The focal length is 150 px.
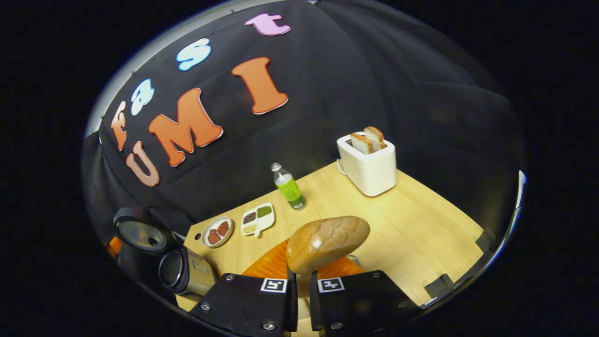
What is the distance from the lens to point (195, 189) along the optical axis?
0.664 m

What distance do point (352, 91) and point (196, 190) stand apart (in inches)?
38.72

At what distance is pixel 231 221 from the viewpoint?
605 millimetres

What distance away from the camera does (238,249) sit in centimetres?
43.9

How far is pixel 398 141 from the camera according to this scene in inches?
26.98

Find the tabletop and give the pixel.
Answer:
[421, 234]

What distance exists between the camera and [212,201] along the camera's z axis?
719 mm

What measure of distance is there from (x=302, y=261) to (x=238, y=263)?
46.1cm

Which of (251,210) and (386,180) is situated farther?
(251,210)

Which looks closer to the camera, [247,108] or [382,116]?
[247,108]

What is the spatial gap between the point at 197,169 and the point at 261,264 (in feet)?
2.365

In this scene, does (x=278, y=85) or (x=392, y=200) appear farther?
(x=278, y=85)

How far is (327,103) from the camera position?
60.5 cm

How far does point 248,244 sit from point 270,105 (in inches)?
24.36

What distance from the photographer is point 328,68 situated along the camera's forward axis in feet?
1.710

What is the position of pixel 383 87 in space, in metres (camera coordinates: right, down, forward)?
(0.420, -0.488, 0.565)

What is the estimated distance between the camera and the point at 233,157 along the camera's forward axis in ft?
2.084

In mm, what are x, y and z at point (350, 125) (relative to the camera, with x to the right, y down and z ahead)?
(244, -259, 672)
